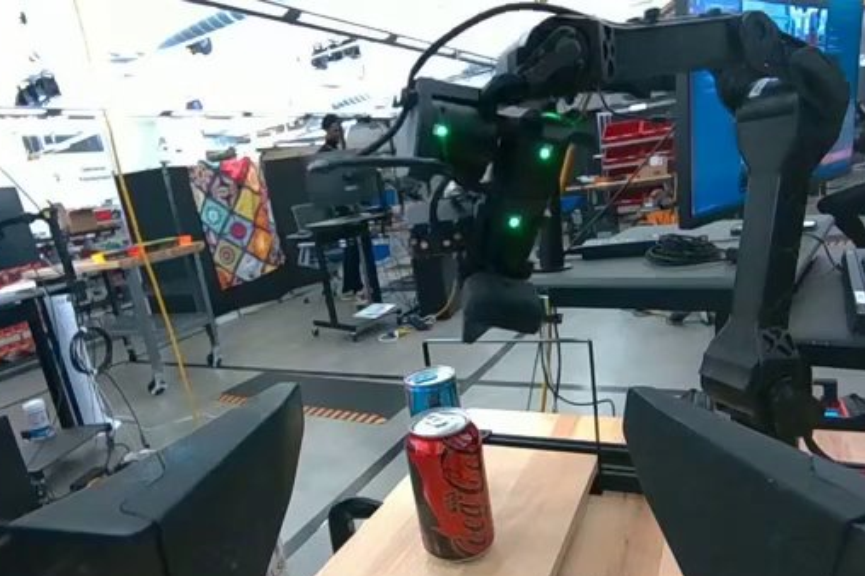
Prompt: the depth at the red can near (441, 440) (inches)?
Response: ~18in.

Prompt: As seen by the hand camera, should the hand move up or down to line up on the red can near (441, 440)?
Response: Down.

Prompt: Are my finger tips less than 7.2in off from the blue can near (431, 384)? (Y/N)
Response: N.

